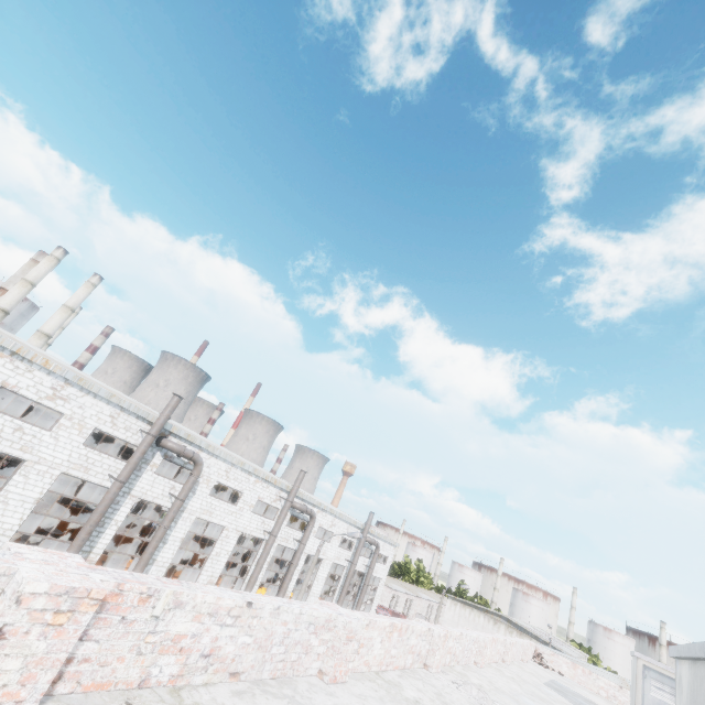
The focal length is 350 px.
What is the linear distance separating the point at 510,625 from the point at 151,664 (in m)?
63.2

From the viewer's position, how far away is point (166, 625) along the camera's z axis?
3.41 m

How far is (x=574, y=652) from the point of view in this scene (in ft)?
183

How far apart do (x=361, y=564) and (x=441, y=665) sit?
36.2 metres

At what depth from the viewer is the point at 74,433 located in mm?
18688

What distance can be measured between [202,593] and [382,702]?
383cm

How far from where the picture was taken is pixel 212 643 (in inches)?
150

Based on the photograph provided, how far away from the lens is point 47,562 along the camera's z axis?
9.25 feet

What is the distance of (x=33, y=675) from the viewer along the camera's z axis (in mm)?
2479

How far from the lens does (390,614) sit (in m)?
50.9

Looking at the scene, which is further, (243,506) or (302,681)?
(243,506)

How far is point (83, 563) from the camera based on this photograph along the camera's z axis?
3.10 metres

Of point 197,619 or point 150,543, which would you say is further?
point 150,543

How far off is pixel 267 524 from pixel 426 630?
24143mm

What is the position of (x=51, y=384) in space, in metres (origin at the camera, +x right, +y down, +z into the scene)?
(-15.24, 1.64, 17.83)

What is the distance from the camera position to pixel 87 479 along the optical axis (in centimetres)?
1927

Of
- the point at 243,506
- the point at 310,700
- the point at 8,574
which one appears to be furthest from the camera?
the point at 243,506

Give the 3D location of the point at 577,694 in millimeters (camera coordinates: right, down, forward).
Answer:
(9621, 14608, 15055)

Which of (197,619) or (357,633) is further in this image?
(357,633)

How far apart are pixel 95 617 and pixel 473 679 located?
1053cm

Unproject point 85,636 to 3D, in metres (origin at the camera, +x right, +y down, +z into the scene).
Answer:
(-2.18, 2.32, 2.88)

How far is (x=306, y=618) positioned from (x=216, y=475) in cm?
2294

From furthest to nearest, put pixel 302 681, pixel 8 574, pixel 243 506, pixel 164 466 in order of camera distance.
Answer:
pixel 164 466, pixel 243 506, pixel 302 681, pixel 8 574
